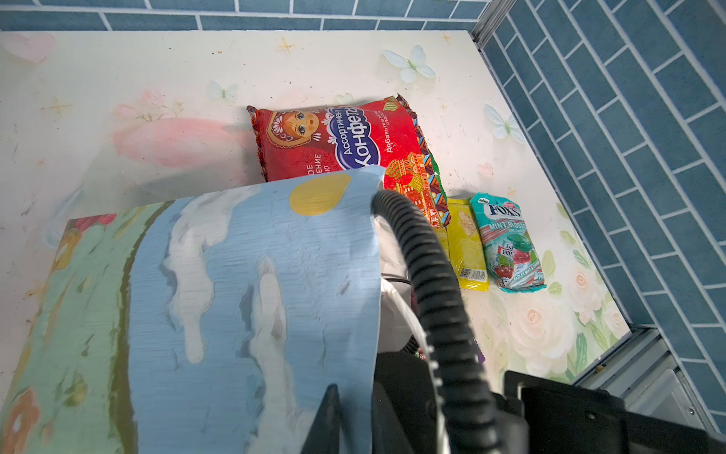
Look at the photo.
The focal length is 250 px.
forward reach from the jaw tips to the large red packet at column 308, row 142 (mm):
268
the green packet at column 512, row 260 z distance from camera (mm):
389
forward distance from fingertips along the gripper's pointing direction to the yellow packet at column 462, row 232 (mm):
299
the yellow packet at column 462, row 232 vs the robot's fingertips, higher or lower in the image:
higher
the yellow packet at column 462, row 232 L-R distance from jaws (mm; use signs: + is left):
-170
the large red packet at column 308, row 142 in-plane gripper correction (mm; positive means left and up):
56, 50
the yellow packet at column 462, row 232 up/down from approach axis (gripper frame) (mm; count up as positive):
-78
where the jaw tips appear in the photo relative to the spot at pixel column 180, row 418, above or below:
above
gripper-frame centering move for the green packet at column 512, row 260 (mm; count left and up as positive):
-243, -110
